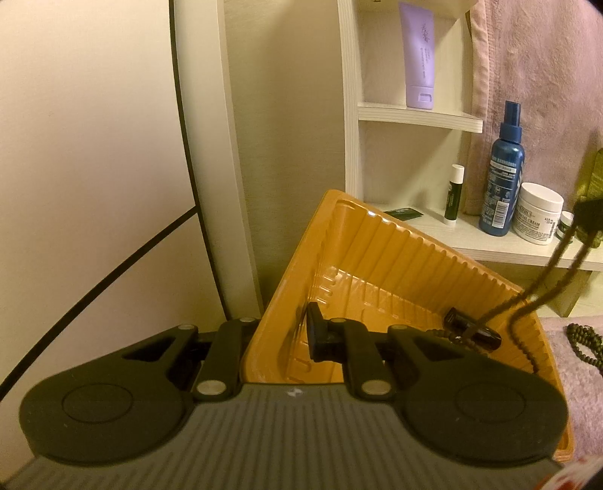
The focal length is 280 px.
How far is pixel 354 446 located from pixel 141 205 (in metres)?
0.338

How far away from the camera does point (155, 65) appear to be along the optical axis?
275mm

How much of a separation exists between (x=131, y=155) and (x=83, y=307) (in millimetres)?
180

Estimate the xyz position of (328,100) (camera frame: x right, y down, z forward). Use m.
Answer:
(0.043, -0.181, 0.337)

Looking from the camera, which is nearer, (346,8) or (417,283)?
(346,8)

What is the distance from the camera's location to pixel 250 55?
32.6 cm

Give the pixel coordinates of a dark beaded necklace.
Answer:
(552, 293)

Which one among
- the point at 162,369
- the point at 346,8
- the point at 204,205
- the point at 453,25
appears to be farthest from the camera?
the point at 204,205

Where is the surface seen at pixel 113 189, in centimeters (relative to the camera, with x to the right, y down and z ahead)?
(-20.2, -5.4, 26.0)

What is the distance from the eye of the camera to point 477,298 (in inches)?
10.36

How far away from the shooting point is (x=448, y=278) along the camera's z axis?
267 millimetres

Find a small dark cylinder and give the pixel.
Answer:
(473, 328)

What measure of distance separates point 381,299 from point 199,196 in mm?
305

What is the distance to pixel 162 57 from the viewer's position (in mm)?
282

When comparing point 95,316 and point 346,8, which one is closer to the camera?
point 346,8

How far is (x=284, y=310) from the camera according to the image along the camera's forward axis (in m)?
0.115

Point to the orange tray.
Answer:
[377,241]

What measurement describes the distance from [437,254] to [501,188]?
12.3cm

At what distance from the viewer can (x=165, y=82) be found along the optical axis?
0.299 meters

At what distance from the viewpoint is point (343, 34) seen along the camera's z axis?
21.3 cm
